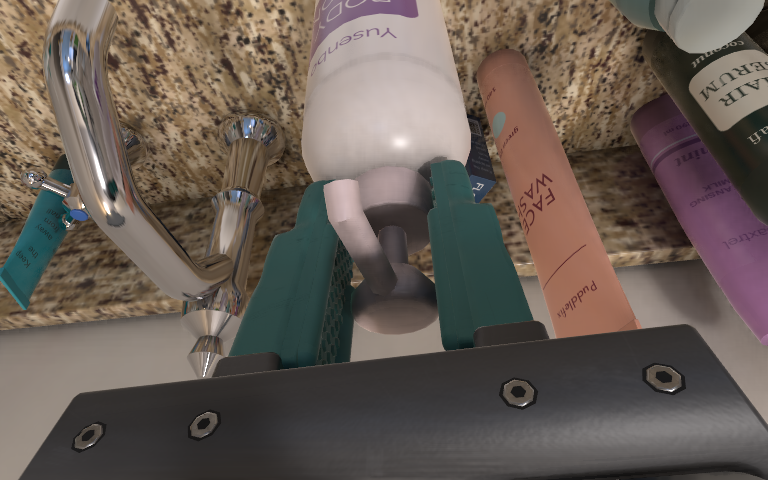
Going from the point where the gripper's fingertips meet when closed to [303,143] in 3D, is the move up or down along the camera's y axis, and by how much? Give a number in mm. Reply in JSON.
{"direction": "up", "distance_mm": 23}

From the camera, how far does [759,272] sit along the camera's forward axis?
0.271 m

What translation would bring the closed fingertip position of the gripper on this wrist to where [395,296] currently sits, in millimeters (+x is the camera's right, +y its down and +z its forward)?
(1, 25, -34)

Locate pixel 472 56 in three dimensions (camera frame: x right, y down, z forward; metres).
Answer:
(0.065, -0.134, 0.336)

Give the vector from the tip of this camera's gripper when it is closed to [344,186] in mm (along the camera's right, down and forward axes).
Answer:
(-10, -1, -56)

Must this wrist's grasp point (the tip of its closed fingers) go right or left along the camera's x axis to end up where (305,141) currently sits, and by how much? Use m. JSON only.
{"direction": "left", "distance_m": 0.029}

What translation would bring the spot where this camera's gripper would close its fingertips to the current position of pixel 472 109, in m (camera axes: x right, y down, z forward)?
(0.070, -0.095, 0.220)

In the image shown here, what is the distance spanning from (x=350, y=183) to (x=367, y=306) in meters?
0.038

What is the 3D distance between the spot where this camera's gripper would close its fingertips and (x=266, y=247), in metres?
0.259

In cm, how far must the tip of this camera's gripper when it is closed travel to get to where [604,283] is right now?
11.5

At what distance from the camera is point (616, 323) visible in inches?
7.81

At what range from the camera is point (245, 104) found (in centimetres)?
36.0

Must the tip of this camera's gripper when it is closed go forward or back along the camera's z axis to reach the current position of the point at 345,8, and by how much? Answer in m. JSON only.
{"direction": "forward", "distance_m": 0.025}

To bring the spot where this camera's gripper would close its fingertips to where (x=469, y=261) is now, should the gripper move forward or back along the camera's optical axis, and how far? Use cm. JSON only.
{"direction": "back", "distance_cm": 5.5}

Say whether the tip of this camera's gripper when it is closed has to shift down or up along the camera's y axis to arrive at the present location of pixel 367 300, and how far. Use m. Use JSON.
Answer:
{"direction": "down", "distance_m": 0.027}

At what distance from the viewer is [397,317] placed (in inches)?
5.01

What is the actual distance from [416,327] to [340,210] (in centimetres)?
5.1

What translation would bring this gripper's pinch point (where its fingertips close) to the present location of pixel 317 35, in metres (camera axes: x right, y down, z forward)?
(-0.029, -0.072, 0.033)

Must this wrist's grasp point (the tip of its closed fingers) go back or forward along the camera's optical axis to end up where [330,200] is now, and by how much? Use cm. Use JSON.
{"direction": "back", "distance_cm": 5.5}
